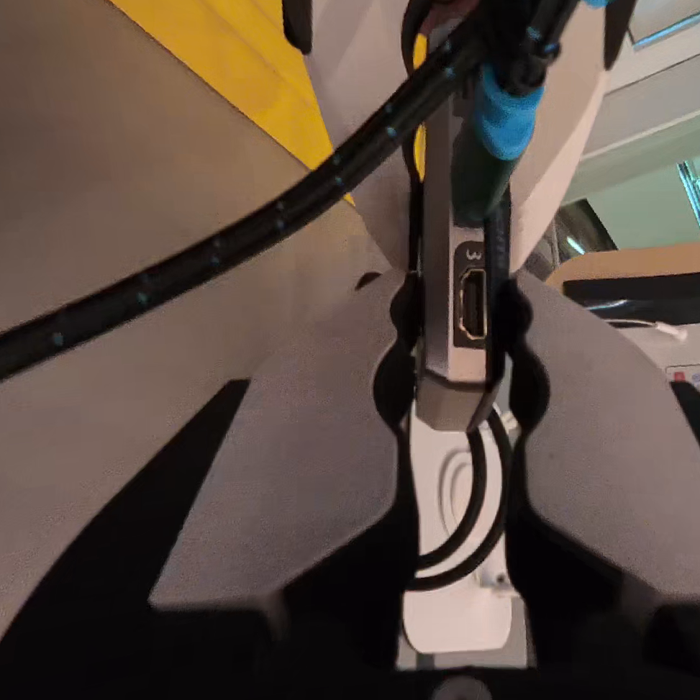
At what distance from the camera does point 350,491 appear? Roughly 0.079 metres.
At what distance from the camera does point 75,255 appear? Roughly 0.309 metres.
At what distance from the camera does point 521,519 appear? Roughly 0.072 metres.
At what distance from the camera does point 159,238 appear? Roughly 0.343 metres.
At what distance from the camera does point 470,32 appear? Roughly 0.082 metres.
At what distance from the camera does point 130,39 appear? Roughly 0.359 metres.
